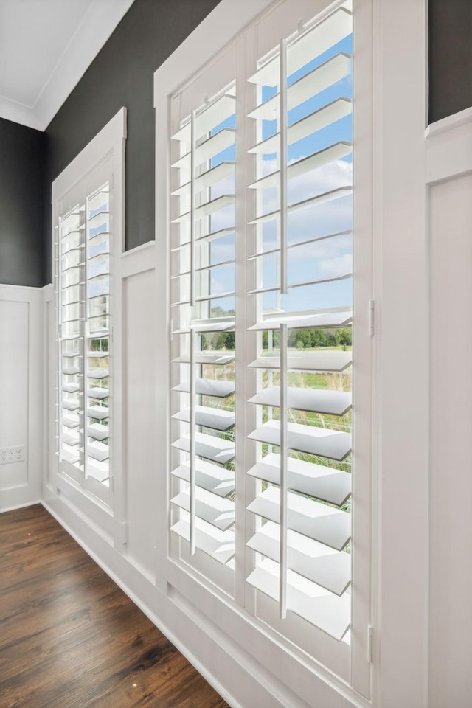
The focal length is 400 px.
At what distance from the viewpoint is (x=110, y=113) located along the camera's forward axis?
190cm

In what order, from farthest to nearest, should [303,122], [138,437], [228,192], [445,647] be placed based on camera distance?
[138,437]
[228,192]
[303,122]
[445,647]

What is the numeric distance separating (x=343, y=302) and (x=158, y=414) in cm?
87

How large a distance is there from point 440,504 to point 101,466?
1.76 m

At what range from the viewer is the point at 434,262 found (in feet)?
2.51

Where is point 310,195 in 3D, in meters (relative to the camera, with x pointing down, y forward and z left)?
(-0.40, 1.01, -0.19)

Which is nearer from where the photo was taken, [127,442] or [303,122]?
[303,122]

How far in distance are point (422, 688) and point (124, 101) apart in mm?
2227

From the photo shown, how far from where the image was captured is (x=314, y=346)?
1017mm

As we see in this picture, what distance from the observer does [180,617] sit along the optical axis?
4.70 ft

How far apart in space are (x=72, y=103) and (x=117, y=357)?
5.29ft

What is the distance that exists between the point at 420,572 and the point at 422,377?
14.8 inches

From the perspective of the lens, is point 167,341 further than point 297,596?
Yes

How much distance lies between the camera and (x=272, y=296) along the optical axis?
1147 millimetres

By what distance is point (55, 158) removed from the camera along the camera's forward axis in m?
2.64

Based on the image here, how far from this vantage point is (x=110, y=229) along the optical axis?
190 centimetres

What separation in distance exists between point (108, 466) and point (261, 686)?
4.04 ft

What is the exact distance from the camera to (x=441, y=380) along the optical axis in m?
0.76

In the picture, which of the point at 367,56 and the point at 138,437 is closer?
the point at 367,56

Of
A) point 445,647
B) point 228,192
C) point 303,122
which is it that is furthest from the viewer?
point 228,192

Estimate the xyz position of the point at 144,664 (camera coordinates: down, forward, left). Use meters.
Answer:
(1.07, 1.36, 0.32)

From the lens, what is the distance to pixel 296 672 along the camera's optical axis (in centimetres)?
102

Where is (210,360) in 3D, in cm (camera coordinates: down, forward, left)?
(2, 126, 8)
